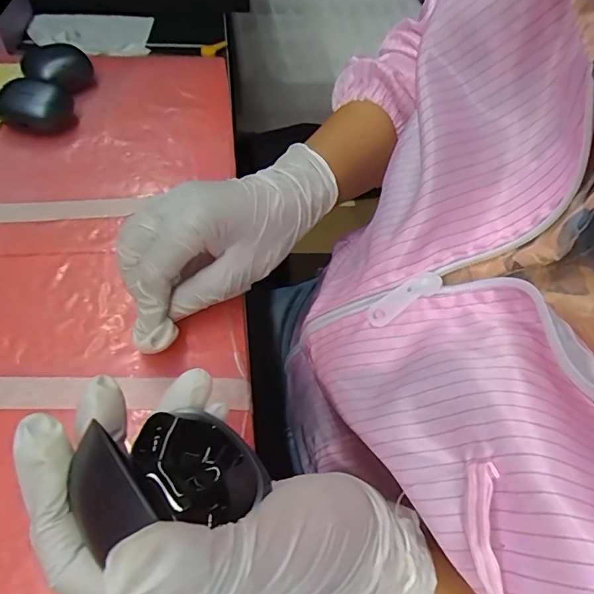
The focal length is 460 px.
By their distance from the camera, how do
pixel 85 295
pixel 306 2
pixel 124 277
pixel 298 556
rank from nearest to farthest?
pixel 298 556 < pixel 124 277 < pixel 85 295 < pixel 306 2

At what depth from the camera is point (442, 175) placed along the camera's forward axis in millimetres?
198

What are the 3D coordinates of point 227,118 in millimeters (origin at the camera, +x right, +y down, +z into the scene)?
(-64, -165, 419)

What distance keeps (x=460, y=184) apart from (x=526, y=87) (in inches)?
2.05

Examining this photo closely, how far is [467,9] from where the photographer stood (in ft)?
0.656

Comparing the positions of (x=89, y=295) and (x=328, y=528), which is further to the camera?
(x=89, y=295)

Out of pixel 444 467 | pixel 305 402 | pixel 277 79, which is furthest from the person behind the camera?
pixel 277 79

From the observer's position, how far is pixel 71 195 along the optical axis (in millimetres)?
342

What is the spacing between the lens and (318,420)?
0.311m

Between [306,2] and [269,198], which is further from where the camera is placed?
[306,2]

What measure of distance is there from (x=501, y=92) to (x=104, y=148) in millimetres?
303

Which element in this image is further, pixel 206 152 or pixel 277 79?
pixel 277 79

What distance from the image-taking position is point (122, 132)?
38.7 cm

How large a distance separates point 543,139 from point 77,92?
1.225 ft

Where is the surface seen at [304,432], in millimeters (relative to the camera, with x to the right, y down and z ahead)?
(6, 98, 331)

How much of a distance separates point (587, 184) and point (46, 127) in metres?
0.383

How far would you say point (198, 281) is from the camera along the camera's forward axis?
0.268 metres

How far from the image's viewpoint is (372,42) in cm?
123.9

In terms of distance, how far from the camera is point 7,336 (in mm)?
274

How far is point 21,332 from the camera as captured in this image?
0.907 feet

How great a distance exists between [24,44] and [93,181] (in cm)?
22.5

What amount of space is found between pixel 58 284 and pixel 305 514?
23.4 cm

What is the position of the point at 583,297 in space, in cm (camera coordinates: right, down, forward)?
(10.2, 0.0, 16.5)
